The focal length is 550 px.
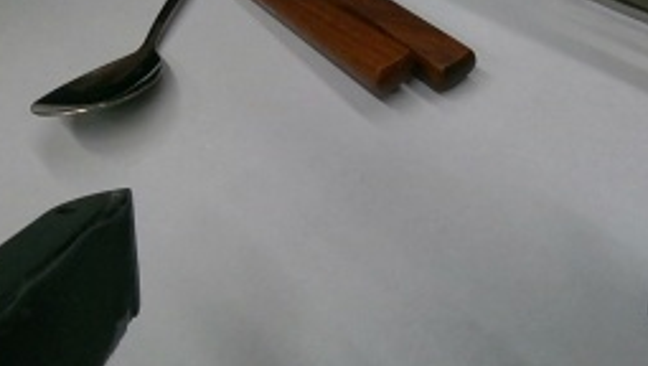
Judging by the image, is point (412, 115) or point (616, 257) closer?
point (616, 257)

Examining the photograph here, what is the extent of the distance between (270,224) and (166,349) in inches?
1.62

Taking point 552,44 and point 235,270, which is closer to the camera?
point 235,270

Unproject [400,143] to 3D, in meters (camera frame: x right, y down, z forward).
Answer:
(0.023, -0.012, 0.165)

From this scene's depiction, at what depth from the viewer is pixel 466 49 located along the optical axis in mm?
171

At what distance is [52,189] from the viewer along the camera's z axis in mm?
171

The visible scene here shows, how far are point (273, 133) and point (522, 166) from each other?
0.075 meters

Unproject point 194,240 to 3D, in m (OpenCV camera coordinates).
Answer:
(-0.035, 0.016, 0.153)

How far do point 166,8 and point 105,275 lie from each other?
16.8 centimetres

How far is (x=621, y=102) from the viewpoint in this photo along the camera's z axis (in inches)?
6.45

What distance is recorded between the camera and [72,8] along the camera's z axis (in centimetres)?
23.2

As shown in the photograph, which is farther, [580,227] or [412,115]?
[412,115]

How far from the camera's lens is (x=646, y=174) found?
148 mm

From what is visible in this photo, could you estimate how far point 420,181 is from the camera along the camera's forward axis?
6.11 inches

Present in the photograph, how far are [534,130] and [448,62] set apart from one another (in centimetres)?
3.3

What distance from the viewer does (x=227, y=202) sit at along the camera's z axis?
16.0 cm

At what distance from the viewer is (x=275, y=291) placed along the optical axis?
141 millimetres
